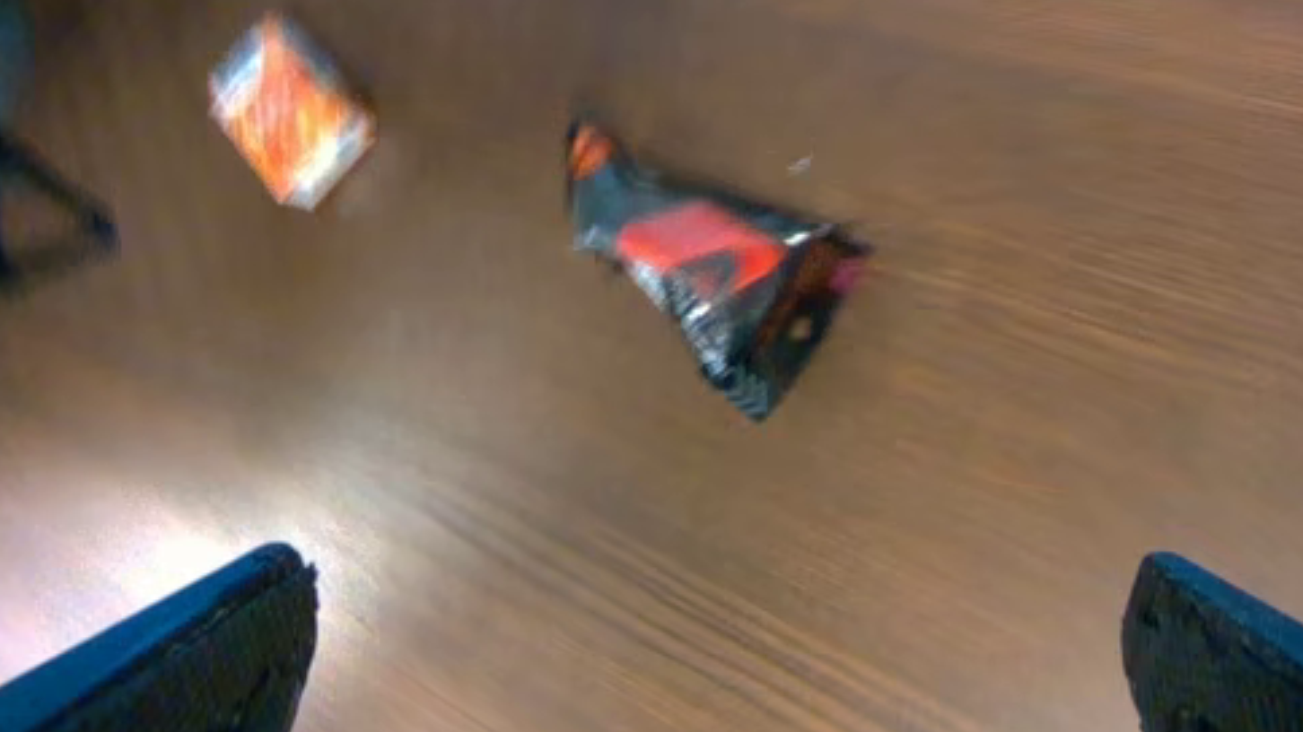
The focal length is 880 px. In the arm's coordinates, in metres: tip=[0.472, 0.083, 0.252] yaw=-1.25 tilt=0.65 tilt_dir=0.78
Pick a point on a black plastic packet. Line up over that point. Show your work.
Black plastic packet: at (744, 267)
Where the gripper would land: (931, 460)
Gap right in the picture ≈ -0.067 m
Gap up in the picture ≈ 0.073 m
Picture right, in the arm's axes = (cos(yaw), sin(yaw)) = (cos(-1.25), sin(-1.25)) = (0.315, -0.949)
Picture up, in the arm's axes = (-sin(yaw), cos(yaw)) = (0.949, 0.315)
Move = gap right * picture right + gap up * picture up = -0.067 * (0.315, -0.949) + 0.073 * (0.949, 0.315) = (0.048, 0.087) m
New position = tip + move = (0.472, 0.083) + (0.048, 0.087) = (0.520, 0.170) m
Distance to move = sqrt(0.048^2 + 0.087^2) = 0.099 m
Lined up before moving (within 0.02 m)? 0.099 >= 0.02, so no
